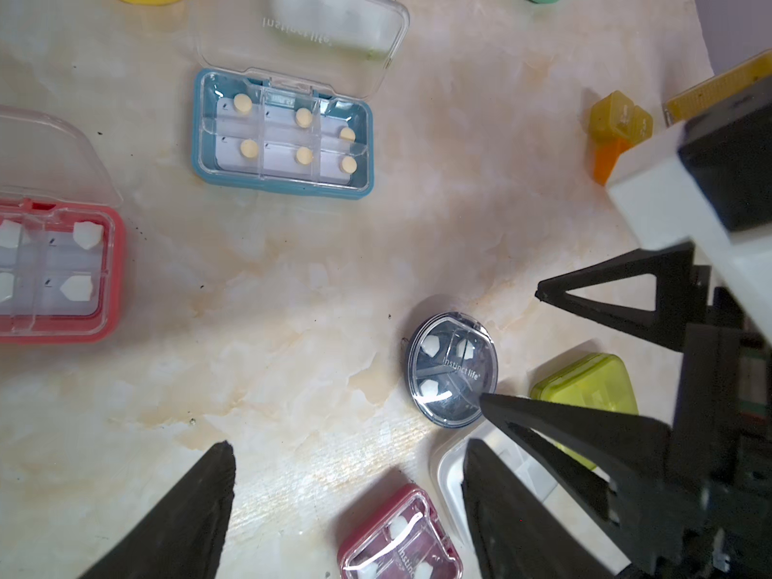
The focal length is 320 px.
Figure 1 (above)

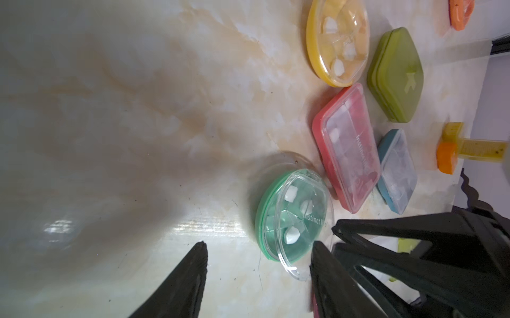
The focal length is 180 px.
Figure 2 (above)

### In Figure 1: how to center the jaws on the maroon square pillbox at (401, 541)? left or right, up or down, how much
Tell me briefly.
The offset is 3.7 cm right and 14.2 cm down.

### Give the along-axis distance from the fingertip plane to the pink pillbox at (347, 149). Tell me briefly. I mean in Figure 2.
Approximately 8.4 cm.

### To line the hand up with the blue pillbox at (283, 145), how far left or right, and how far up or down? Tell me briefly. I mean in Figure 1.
Roughly 4.0 cm left and 6.6 cm up.

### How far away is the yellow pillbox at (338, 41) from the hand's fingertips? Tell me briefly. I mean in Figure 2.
I estimate 16.6 cm.

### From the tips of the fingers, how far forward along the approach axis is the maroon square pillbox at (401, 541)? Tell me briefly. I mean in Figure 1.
5.1 cm.

